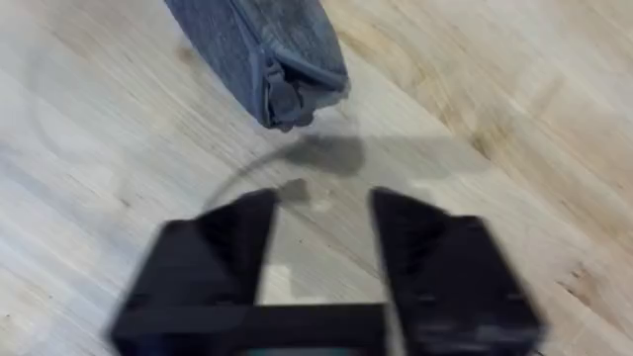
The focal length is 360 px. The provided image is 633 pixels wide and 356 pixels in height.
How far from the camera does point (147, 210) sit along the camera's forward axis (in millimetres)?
298

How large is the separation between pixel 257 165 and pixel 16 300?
231 millimetres

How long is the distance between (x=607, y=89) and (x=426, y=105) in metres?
0.151

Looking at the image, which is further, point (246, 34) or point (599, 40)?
point (599, 40)

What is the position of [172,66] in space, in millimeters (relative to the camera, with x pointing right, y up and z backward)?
(-119, 85, -289)

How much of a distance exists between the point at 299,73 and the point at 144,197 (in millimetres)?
170

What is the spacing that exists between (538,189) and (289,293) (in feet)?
0.748

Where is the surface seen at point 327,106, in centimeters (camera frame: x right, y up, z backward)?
(0.5, 5.3, -28.9)

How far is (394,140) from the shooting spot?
29.8 cm

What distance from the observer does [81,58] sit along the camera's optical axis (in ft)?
0.941

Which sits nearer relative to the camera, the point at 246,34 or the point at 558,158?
the point at 246,34

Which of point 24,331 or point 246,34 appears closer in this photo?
point 246,34

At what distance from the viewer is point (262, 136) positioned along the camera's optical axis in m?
0.296

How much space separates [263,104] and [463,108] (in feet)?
0.552

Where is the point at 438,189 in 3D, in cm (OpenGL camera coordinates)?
(9.8, -1.4, -30.3)

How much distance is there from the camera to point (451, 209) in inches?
11.99

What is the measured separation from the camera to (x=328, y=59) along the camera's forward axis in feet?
0.771

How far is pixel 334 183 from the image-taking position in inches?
11.82

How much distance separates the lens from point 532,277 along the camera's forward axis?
1.020 ft

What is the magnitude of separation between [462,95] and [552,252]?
156 mm

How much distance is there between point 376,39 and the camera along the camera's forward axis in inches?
11.45
